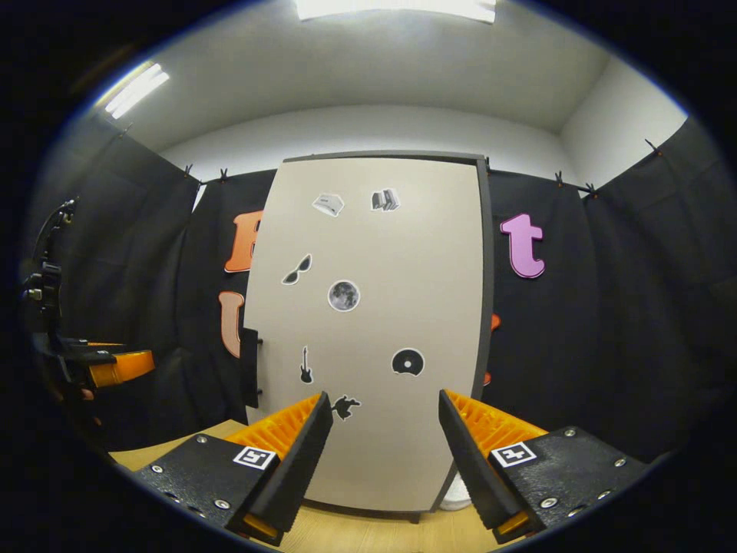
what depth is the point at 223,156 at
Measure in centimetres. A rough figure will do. 164 centimetres.
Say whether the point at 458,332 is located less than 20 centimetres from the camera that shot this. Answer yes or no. No.
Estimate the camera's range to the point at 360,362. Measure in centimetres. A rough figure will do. 39 centimetres.
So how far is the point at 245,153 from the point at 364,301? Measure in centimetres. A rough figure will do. 201 centimetres.
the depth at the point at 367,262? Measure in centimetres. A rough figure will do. 42 centimetres.
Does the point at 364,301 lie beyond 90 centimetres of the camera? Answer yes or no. No.
